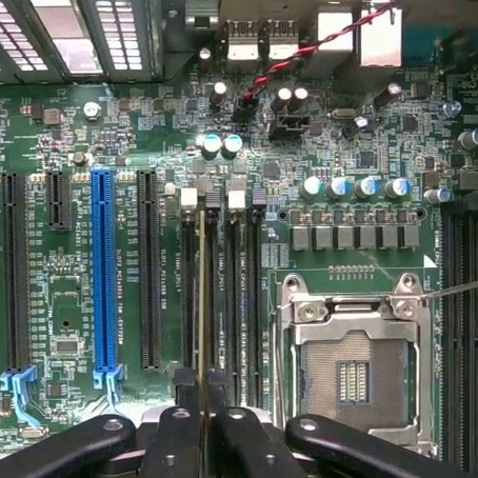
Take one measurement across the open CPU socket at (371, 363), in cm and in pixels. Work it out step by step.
True span: about 7.3 cm
Opposite edges: (280, 363), (431, 363)
Span in pixels = 431 - 280 = 151 px
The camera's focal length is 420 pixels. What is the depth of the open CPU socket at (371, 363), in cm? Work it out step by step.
Depth = focal length * true span / span in pixels = 420 * 7.3 / 151 = 20.3 cm
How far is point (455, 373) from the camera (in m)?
0.197
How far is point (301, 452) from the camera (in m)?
0.096
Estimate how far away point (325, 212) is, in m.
0.196
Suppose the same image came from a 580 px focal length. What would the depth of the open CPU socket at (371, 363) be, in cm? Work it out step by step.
Depth = focal length * true span / span in pixels = 580 * 7.3 / 151 = 28.0 cm
